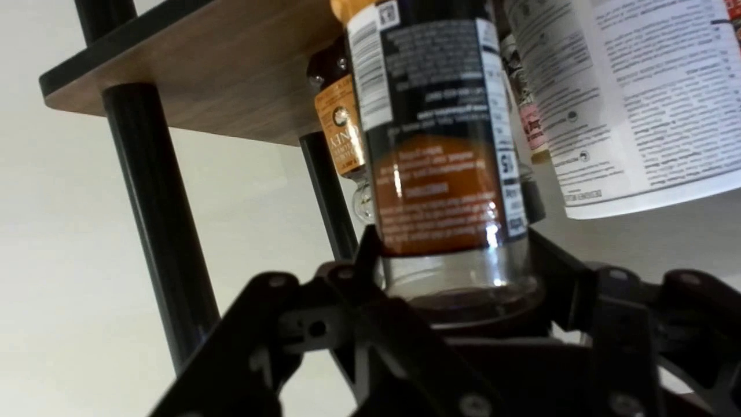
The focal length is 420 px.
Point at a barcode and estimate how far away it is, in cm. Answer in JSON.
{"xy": [366, 48], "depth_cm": 13.2}
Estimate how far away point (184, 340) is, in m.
0.23
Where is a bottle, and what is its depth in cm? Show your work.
Location: (451, 220)
Edge pixels: (370, 169), (512, 143)
Size in the image = √((512 − 370)² + (169 − 143)²) = 144 px
True size ≈ 4.5 cm
Depth = focal length × true size / size in the image = 420 × 4.5 / 144 = 13.1 cm
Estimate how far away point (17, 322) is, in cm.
79.5
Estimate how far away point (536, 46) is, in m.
0.24
